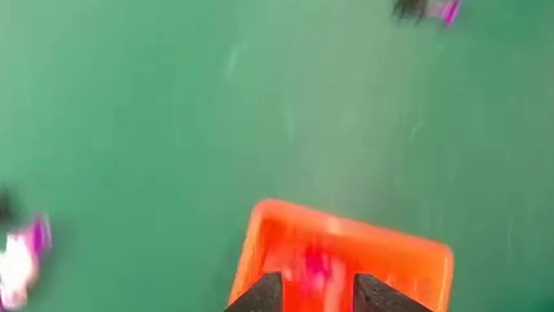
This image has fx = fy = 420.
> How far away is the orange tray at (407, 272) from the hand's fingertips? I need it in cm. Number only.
16.3
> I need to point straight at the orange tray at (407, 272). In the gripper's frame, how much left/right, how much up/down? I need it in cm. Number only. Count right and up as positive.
(6.7, -6.4)
